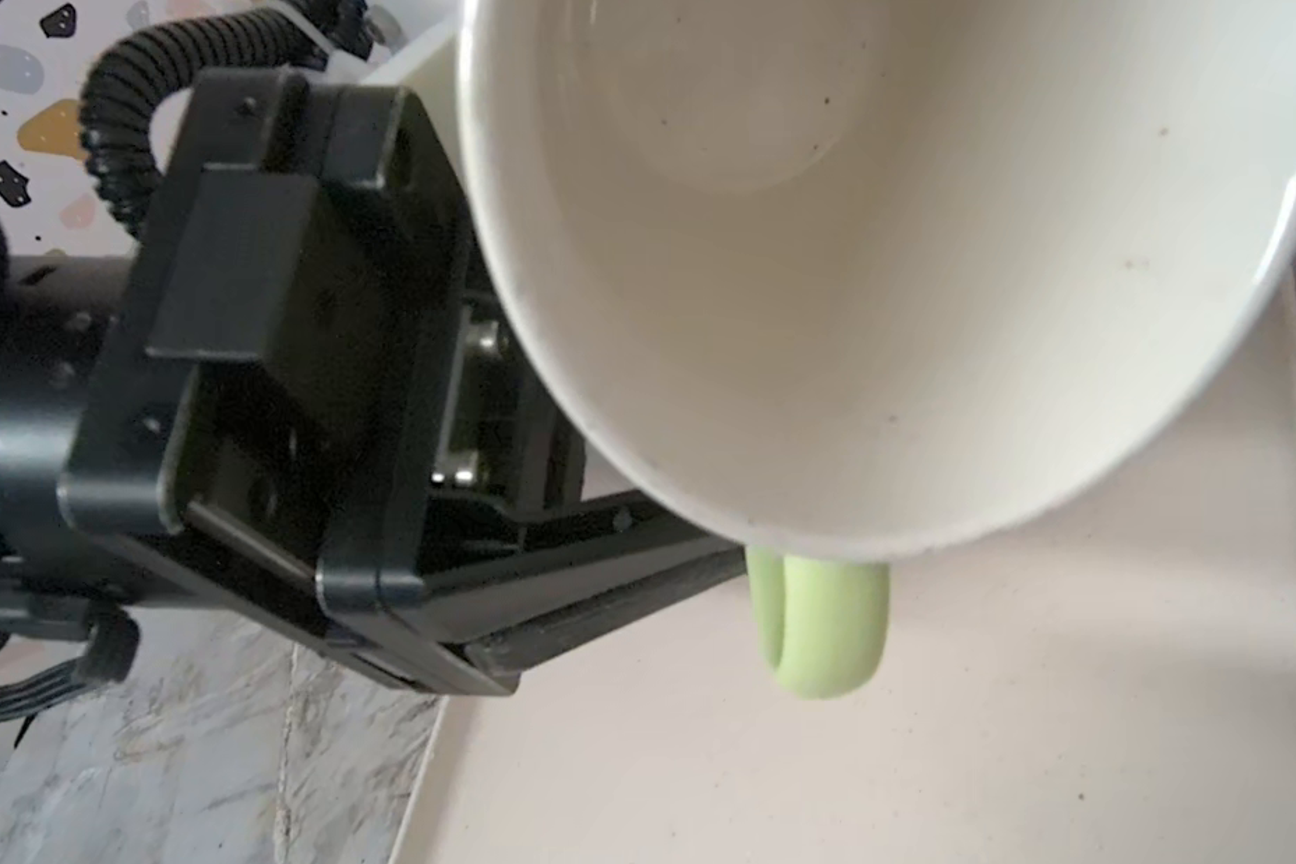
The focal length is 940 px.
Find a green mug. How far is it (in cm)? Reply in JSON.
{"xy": [816, 602], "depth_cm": 11.4}
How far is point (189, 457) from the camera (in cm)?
11.0
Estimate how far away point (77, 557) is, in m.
0.143
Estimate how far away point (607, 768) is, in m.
0.279
